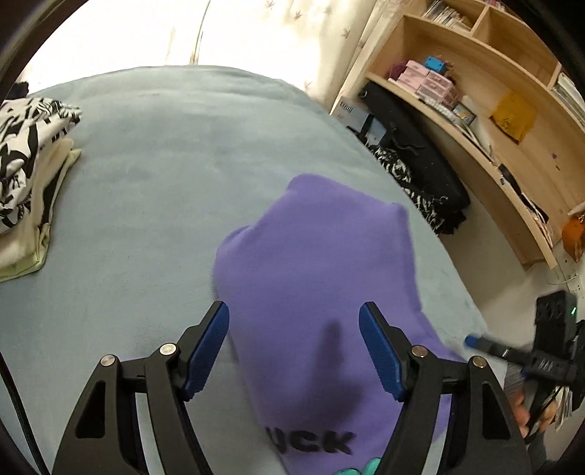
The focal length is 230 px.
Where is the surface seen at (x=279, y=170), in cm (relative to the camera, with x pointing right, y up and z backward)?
(-2.5, 14.5, -40.4)

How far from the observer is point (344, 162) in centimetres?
53.9

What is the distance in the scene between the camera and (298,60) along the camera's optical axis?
833mm

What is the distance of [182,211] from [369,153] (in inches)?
24.17

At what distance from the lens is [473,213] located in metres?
0.82

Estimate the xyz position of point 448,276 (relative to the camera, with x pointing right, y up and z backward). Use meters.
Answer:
(0.364, -0.066, -0.431)

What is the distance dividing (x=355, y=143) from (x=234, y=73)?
593 mm

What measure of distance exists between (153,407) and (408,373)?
3.27 inches

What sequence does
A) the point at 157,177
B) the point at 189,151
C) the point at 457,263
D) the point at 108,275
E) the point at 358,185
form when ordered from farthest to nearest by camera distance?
the point at 457,263, the point at 358,185, the point at 189,151, the point at 157,177, the point at 108,275

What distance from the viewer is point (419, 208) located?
757 mm

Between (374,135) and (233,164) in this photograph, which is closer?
(233,164)

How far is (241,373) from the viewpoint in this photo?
0.18 meters

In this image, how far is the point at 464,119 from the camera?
0.60 metres

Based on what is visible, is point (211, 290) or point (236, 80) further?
point (236, 80)

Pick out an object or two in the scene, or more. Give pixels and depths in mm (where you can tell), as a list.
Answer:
- purple sweatshirt [318,278]
- light blue bed [154,175]: 285 mm

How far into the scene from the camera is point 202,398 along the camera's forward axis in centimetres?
15.3

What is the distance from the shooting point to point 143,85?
445 mm

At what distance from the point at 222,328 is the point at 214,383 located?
0.356 ft
